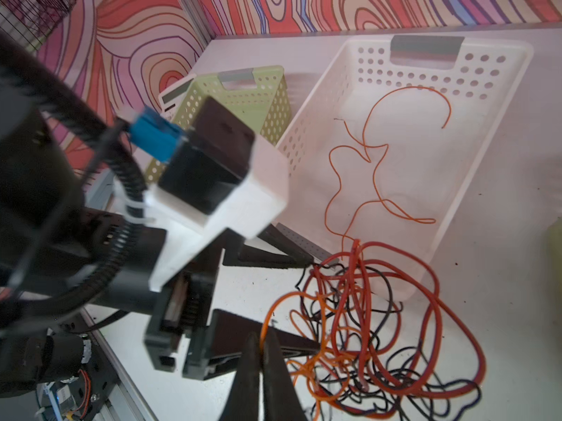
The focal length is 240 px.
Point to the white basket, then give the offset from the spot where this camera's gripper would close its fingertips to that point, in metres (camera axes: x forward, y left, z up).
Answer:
(426,47), offset (0.225, -0.194, 0.243)

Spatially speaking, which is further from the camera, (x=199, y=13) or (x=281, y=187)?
(x=199, y=13)

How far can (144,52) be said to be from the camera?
23.24 inches

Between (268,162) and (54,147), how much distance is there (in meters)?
0.10

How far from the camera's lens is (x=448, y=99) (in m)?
0.35

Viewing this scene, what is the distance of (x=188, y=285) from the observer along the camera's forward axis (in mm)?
136

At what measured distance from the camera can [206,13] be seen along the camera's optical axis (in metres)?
0.66

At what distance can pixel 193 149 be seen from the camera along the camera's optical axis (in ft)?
0.24

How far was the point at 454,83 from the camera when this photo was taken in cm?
33.4

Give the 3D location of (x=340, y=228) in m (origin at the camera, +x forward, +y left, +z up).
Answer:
(0.337, -0.080, -0.023)

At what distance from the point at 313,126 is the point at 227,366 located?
0.32m

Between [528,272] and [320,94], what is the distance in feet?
1.00

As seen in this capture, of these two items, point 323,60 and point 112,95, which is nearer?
point 323,60

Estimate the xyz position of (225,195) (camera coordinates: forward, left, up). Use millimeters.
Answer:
(85, 21, 5)

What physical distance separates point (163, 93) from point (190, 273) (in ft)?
1.93

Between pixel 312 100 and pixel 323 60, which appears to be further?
pixel 323 60

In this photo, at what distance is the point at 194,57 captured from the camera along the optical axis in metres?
0.70

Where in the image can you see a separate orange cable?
(371, 160)

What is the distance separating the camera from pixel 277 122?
40.1 centimetres
